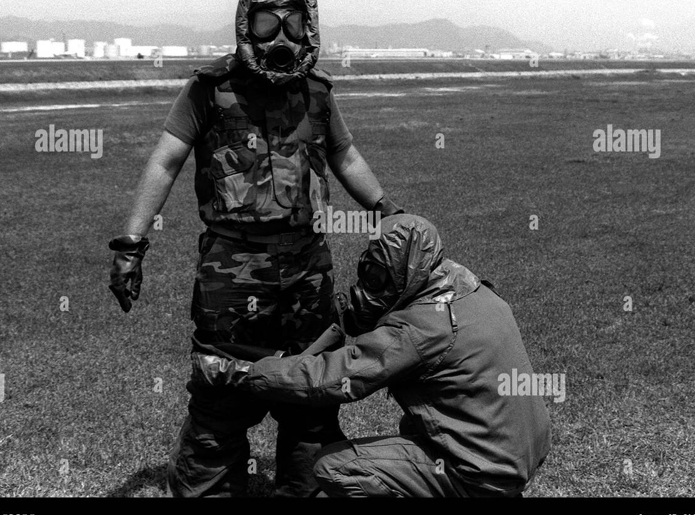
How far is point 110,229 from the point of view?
13072 millimetres

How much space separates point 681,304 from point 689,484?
4185 mm

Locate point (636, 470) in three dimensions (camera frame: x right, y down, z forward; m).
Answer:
(2.06, 1.52, 5.37)

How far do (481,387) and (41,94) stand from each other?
5302cm

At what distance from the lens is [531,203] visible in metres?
14.9

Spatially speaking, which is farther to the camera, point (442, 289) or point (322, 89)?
point (322, 89)

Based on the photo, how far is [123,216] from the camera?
14.1 meters

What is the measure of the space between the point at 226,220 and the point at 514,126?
26.0 metres

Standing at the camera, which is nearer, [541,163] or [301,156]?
[301,156]

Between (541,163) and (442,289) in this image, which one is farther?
(541,163)

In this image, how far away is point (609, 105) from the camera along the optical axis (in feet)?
126

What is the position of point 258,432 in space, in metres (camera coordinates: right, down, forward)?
(-0.70, 1.38, 5.93)

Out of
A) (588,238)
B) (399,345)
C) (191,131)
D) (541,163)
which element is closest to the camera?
(399,345)

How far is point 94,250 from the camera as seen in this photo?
1171 cm

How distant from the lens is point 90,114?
1347 inches

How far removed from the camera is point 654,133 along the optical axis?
25136 millimetres

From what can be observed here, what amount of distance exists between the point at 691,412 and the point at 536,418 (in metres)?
3.23

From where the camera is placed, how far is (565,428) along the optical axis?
6.01 m

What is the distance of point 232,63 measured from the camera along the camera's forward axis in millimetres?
4207

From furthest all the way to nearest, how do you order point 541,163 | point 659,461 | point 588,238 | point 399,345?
point 541,163
point 588,238
point 659,461
point 399,345

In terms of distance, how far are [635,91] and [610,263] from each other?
44.0m

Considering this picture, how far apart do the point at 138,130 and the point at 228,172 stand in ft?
77.0

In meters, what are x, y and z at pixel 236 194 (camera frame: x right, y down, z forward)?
(-0.61, -0.35, 4.17)
